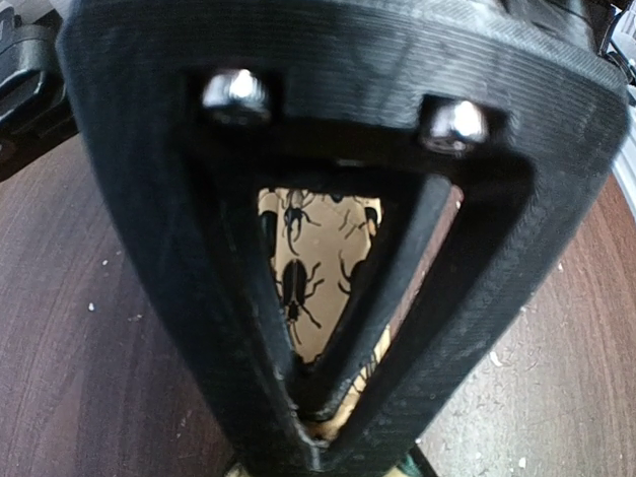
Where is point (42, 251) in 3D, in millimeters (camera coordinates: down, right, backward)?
(5, -145, -140)

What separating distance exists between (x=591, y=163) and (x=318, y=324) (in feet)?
0.302

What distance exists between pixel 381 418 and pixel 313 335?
0.212ft

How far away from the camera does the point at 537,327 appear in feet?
0.367

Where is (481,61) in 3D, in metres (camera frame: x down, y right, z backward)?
(-0.015, 0.014, -0.024)

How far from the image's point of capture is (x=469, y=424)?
95 millimetres

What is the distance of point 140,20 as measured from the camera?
0.022m

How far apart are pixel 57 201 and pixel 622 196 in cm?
33.4

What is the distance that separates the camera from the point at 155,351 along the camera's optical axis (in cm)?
11.3

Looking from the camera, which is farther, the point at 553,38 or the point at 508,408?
the point at 508,408

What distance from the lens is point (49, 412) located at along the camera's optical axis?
0.097m

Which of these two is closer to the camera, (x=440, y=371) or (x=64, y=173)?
(x=440, y=371)

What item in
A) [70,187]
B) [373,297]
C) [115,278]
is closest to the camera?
[373,297]

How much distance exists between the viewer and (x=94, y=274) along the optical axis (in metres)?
0.132

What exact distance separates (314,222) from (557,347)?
0.353 ft

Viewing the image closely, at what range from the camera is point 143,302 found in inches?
4.88

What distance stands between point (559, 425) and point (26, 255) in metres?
0.258

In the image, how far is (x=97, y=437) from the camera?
94 mm

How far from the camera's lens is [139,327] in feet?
0.387

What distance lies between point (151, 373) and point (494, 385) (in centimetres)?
12.3

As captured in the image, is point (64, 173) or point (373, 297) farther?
point (64, 173)

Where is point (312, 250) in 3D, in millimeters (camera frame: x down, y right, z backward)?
(4, -2, -120)

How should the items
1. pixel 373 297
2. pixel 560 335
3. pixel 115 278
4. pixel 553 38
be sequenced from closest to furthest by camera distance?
pixel 553 38 < pixel 373 297 < pixel 560 335 < pixel 115 278
